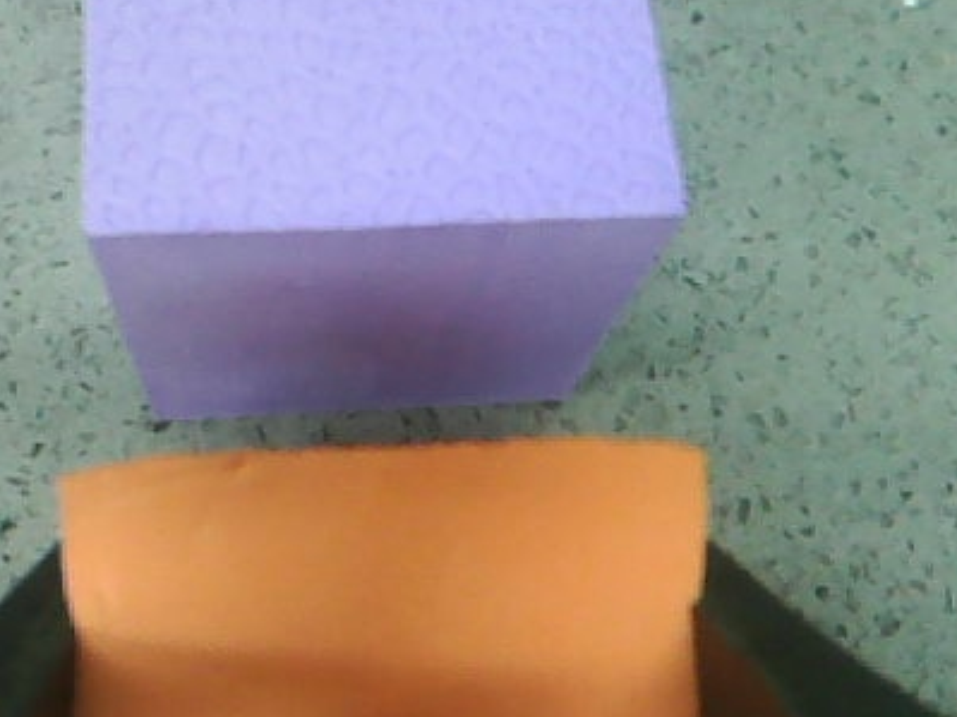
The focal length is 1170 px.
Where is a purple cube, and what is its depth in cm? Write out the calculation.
Pixel: (384, 181)
Edges: (87, 116), (667, 116)
Apparent span = 667 - 87 = 580 px
Physical span ≈ 6.0 cm
Distance = focal length × physical span / apparent span = 1170 × 6.0 / 580 = 12.1 cm
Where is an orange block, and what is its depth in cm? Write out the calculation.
Pixel: (384, 715)
Edges: (75, 702), (696, 702)
Apparent span = 696 - 75 = 621 px
Physical span ≈ 5.1 cm
Distance = focal length × physical span / apparent span = 1170 × 5.1 / 621 = 9.6 cm
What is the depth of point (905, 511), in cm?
17.0
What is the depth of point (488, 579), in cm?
9.7
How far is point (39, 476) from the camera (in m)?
0.166
